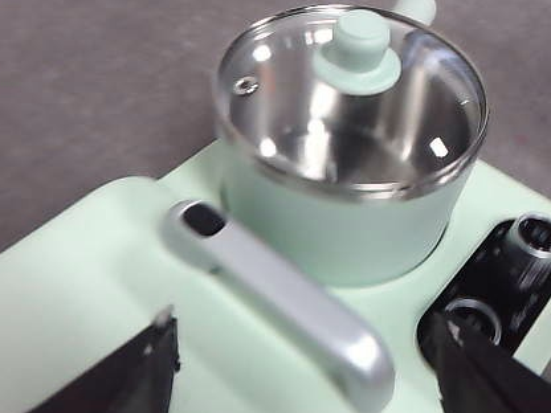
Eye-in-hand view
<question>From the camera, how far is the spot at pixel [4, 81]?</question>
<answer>The camera is 21.8 in from the spot at pixel [4, 81].</answer>
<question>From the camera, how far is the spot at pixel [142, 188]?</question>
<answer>The camera is 14.4 in from the spot at pixel [142, 188].</answer>
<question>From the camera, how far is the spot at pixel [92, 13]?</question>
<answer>The camera is 24.4 in from the spot at pixel [92, 13].</answer>
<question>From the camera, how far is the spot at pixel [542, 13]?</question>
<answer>The camera is 25.3 in from the spot at pixel [542, 13].</answer>
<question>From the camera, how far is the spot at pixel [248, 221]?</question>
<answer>The camera is 14.0 in from the spot at pixel [248, 221].</answer>
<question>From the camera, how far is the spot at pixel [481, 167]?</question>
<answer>The camera is 16.8 in from the spot at pixel [481, 167].</answer>
